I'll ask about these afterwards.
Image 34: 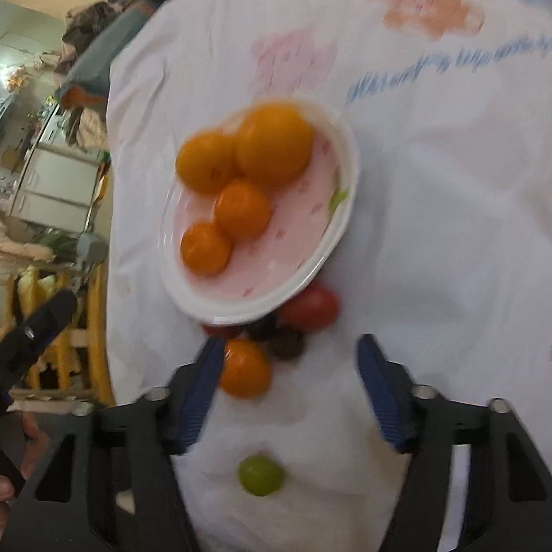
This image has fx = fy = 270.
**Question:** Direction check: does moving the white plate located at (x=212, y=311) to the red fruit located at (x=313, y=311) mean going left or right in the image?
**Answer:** right

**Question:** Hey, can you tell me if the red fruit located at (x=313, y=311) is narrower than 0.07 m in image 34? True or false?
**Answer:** True.

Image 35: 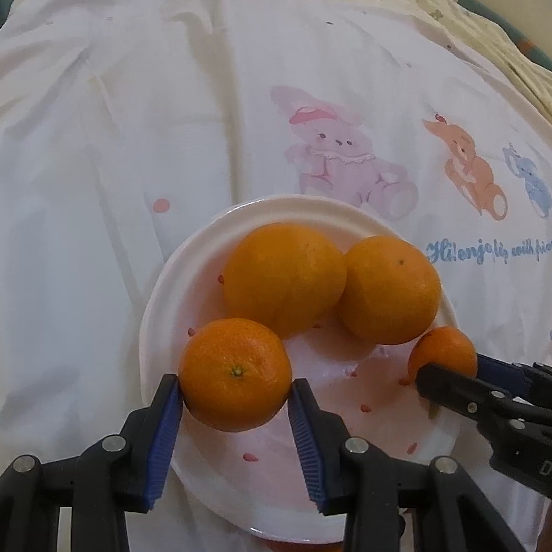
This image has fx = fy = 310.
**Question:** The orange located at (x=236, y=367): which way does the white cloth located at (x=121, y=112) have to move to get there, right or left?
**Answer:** right

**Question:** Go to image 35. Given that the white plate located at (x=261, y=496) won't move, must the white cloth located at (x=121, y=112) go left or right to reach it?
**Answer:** right

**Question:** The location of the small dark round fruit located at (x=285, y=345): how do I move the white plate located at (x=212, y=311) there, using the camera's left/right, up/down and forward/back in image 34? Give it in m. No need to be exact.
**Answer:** 0.05 to the right / 0.02 down / 0.02 back

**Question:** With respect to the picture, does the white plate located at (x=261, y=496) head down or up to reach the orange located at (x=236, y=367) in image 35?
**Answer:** up

